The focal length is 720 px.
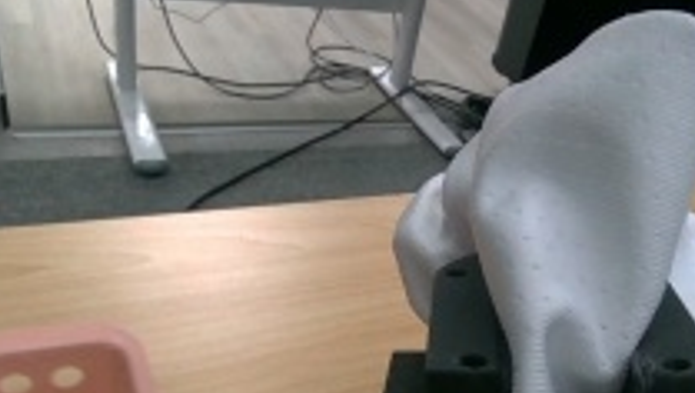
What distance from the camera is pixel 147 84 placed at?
6.615ft

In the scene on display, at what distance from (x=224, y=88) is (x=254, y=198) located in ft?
1.78

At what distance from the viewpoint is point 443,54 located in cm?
259.6

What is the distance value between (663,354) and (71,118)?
186.0 cm

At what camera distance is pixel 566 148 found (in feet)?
0.29

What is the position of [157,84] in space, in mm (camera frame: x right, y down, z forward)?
(-476, -283, 2027)

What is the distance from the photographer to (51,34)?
2.17m

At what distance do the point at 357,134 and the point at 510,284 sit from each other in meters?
1.90

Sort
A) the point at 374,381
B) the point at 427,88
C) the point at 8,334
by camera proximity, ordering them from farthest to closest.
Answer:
the point at 427,88, the point at 374,381, the point at 8,334

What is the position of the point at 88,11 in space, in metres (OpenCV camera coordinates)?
(-0.741, -0.534, 2.346)

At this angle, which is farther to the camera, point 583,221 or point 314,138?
point 314,138

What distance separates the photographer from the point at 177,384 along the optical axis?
346 millimetres

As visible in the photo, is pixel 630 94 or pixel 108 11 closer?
pixel 630 94

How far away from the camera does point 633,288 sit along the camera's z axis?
0.08 m

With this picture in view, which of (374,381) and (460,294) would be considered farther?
(374,381)

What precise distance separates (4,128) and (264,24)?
3.336ft

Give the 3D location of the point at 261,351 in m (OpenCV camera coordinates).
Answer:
(-0.042, 0.078, 0.371)

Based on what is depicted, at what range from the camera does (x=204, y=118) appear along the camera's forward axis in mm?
1918

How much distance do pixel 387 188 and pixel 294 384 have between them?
4.672 ft

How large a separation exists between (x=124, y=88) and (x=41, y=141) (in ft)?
0.81

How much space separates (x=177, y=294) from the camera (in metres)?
0.40

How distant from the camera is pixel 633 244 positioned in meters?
0.08

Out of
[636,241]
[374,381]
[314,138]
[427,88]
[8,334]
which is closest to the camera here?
[636,241]
